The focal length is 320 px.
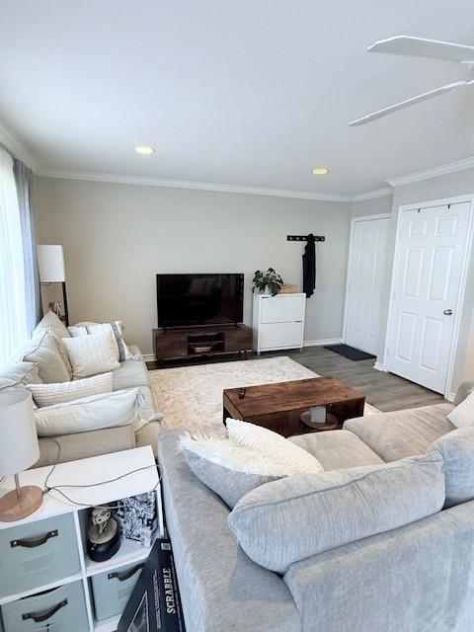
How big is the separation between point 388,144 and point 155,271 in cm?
305

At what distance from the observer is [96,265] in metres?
4.14

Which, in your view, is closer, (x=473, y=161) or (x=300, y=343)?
(x=473, y=161)

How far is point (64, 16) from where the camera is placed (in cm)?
134

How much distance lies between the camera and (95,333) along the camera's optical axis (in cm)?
308

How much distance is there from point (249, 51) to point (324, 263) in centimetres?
400

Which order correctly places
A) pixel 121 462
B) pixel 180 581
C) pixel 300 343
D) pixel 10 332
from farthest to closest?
1. pixel 300 343
2. pixel 10 332
3. pixel 121 462
4. pixel 180 581

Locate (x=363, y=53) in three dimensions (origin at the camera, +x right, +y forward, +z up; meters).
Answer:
(0.61, 1.54, 1.26)

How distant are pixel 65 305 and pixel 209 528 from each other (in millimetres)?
3446

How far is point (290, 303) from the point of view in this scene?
486 centimetres

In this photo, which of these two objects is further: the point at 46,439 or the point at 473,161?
the point at 473,161

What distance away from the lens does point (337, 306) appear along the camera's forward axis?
5.53m

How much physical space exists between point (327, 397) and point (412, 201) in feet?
8.91

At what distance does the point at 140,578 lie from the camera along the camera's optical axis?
3.96 ft

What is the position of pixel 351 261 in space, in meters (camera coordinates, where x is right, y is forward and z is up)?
(1.90, 5.34, 0.91)

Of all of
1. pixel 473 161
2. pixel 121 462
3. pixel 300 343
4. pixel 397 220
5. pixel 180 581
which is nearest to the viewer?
pixel 180 581

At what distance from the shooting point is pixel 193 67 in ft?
5.54

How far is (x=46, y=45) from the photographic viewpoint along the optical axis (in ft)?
5.06

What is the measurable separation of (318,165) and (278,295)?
75.1 inches

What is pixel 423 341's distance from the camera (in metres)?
3.76

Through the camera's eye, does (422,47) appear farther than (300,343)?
No

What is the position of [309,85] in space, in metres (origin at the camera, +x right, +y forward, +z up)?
(0.42, 1.83, 1.32)

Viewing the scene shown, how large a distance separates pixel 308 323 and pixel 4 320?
418cm
